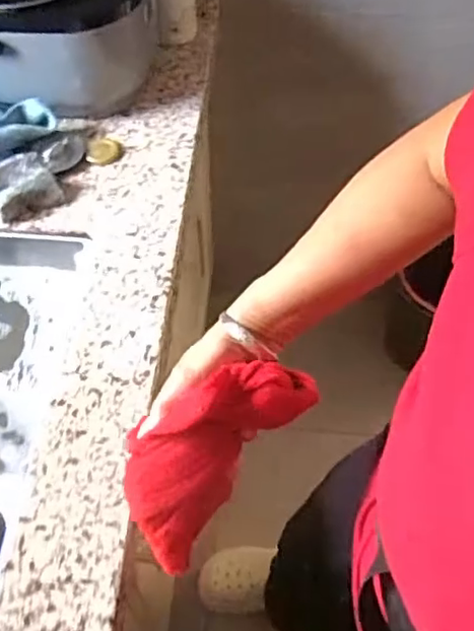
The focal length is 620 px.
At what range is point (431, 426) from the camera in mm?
315

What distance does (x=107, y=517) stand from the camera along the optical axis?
0.564m

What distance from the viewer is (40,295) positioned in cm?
81.2

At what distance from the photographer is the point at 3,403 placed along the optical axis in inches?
28.14

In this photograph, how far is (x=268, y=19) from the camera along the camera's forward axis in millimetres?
1140

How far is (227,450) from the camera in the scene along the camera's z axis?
483 mm

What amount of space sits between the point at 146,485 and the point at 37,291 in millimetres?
442

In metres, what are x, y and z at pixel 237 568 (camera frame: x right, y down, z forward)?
(-0.004, 0.498, 1.273)

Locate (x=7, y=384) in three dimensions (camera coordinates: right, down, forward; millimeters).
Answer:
(-275, 82, 728)

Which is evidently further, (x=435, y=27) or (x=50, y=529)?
(x=435, y=27)

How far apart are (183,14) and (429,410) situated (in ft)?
2.816

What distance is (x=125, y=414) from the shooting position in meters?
0.621

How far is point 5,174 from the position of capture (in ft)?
2.595

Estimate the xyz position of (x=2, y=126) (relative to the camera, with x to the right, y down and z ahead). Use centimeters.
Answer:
(-31.6, -25.5, 79.4)

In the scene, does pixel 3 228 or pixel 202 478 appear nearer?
pixel 202 478

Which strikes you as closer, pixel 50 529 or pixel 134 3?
pixel 50 529

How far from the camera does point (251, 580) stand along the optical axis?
1252 millimetres

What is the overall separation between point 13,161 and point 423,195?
577 millimetres

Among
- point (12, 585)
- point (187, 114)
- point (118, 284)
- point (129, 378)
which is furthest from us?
point (187, 114)

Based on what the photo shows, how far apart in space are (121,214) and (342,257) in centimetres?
39.8

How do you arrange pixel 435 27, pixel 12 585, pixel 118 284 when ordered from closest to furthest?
pixel 12 585 < pixel 118 284 < pixel 435 27

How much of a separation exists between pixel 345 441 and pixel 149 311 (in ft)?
3.192

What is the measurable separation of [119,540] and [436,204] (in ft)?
1.259
